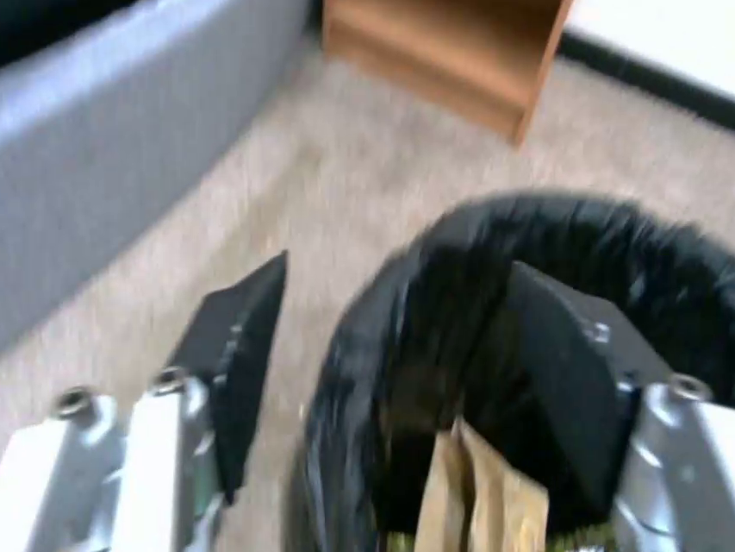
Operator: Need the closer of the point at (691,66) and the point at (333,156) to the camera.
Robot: point at (333,156)
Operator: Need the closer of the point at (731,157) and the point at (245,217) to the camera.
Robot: point at (245,217)
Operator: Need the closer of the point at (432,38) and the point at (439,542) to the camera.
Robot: point at (439,542)
